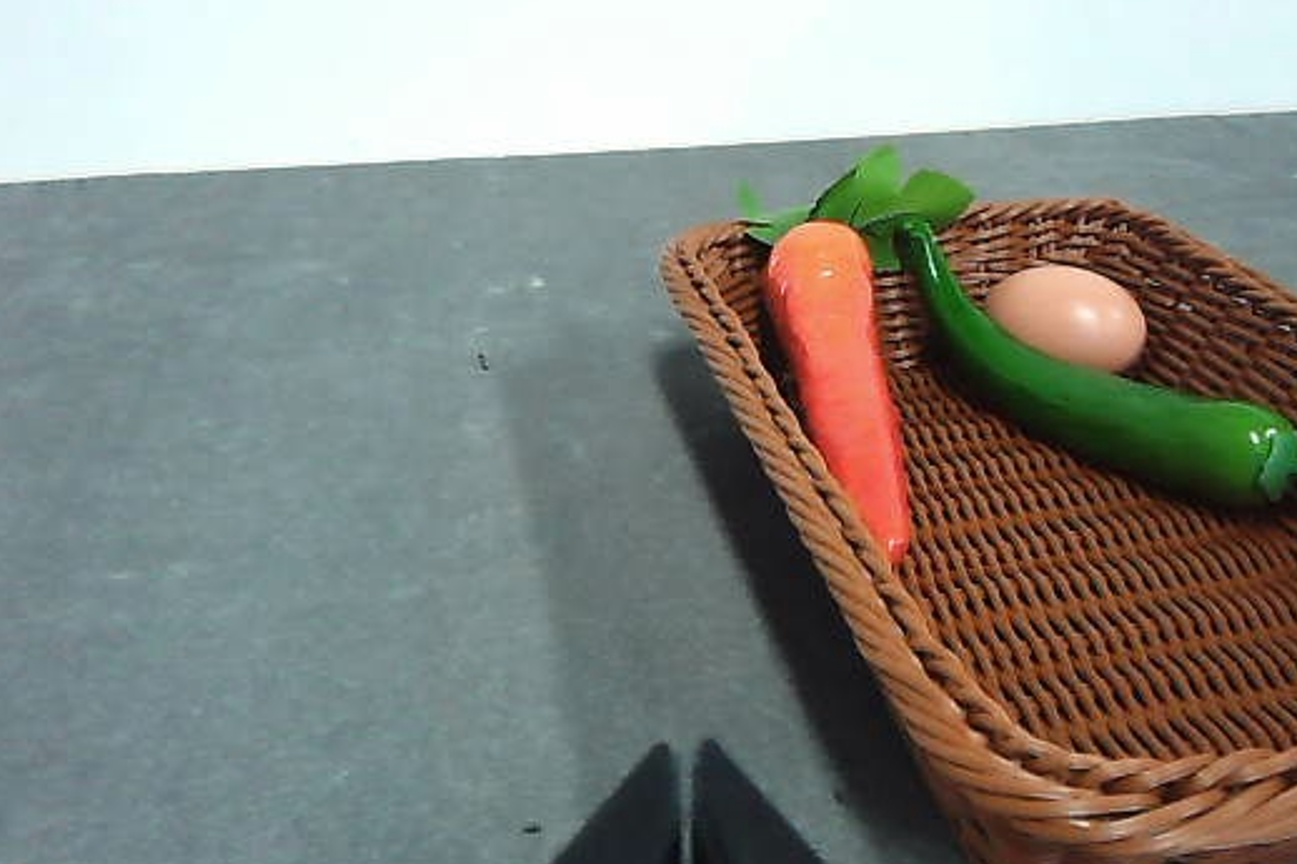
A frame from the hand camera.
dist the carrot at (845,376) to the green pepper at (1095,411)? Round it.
About 9 centimetres.

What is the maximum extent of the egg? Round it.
About 6 centimetres.

